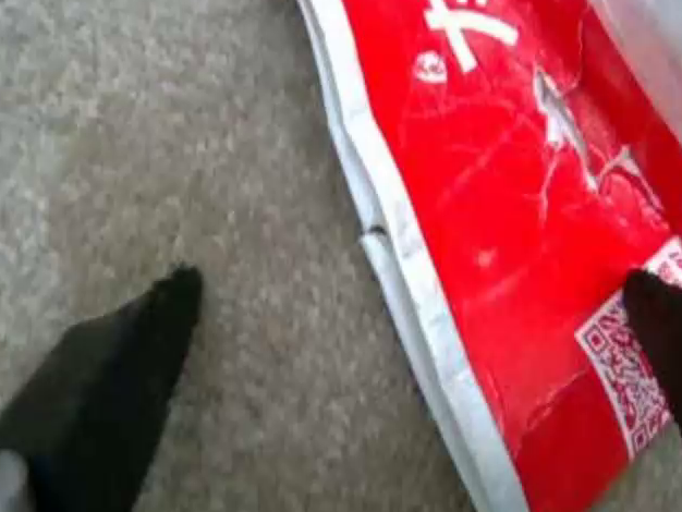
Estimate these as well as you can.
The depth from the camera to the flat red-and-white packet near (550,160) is 5.2 in.
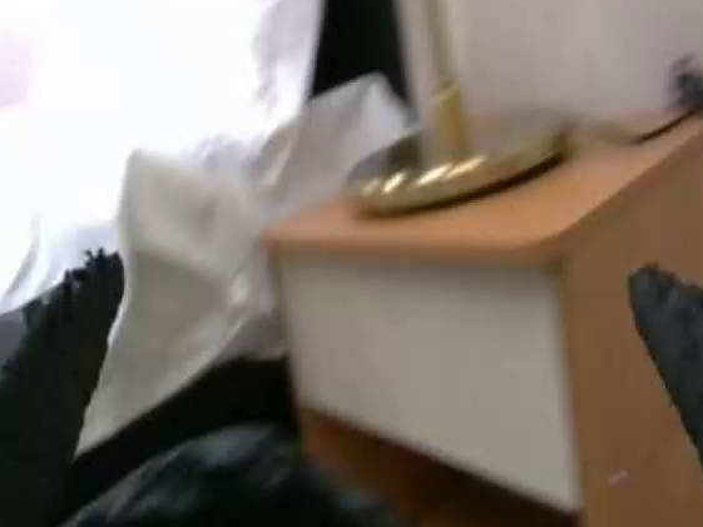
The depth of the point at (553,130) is 22.8 in.
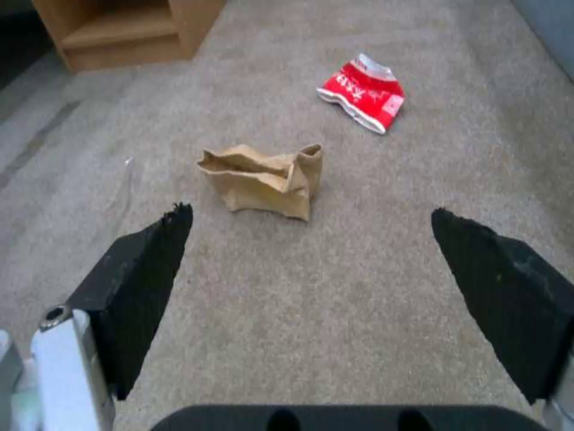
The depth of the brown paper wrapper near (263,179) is 15.1 in.
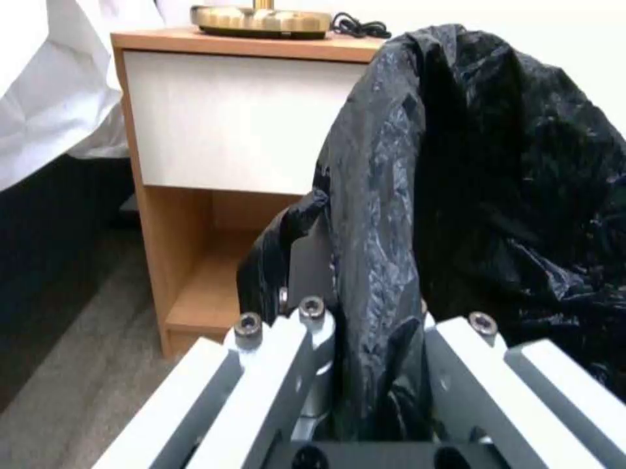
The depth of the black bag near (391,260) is 3.6 in.
